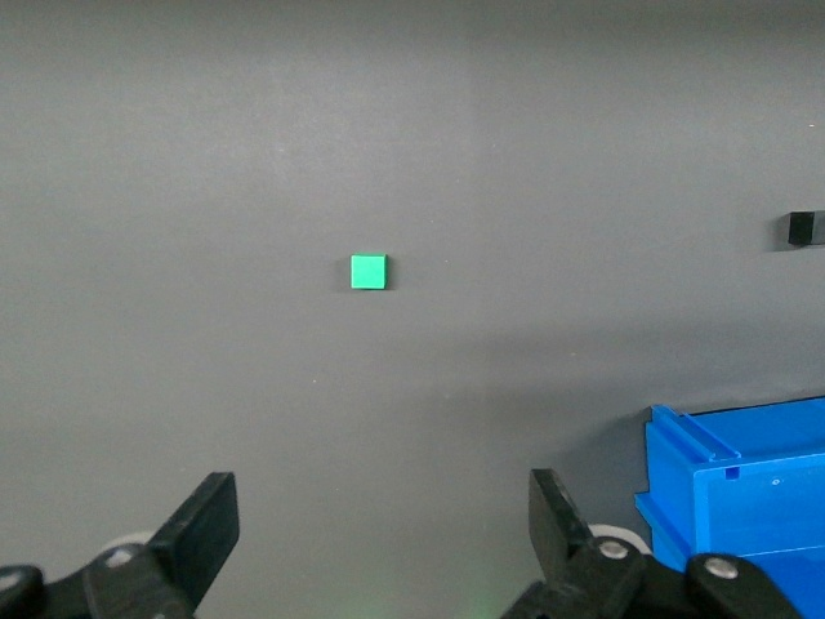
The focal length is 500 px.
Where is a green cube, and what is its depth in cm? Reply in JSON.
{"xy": [370, 271], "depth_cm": 54.8}
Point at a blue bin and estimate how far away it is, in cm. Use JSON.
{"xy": [722, 495], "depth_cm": 61.9}
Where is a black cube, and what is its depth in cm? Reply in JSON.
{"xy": [802, 228], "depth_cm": 54.0}
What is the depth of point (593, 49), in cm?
52.1
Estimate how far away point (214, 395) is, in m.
0.602
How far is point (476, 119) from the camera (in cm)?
53.6
